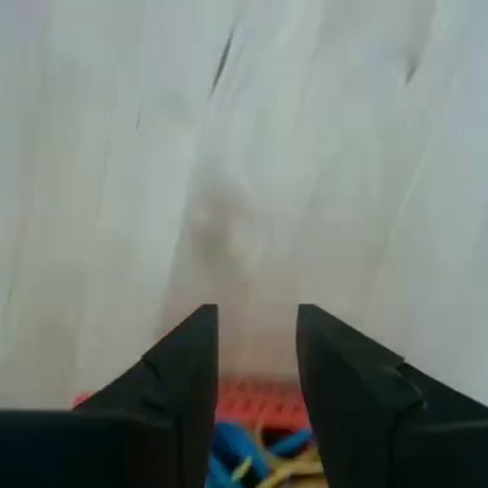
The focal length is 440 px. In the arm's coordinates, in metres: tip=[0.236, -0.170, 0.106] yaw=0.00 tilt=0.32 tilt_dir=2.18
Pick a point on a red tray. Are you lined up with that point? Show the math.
Red tray: pixel (244, 397)
Where the gripper would land: (278, 265)
Error right in the image: about -0.016 m
Error up in the image: about -0.068 m
Image right, in the arm's axes = (cos(yaw), sin(yaw)) = (cos(0.00), sin(0.00)) = (1.000, 0.000)
Image up, in the arm's axes = (-sin(yaw), cos(yaw)) = (0.000, 1.000)
Move = error right * image right + error up * image up = -0.016 * (1.000, 0.000) + (-0.068) * (0.000, 1.000) = (-0.016, -0.068) m
Goal = tip + move = (0.236, -0.170) + (-0.016, -0.068) = (0.220, -0.238) m
Length of the move = sqrt((-0.016)^2 + (-0.068)^2) = 0.070 m
Lined up (within 0.02 m)? 0.070 >= 0.02, so no
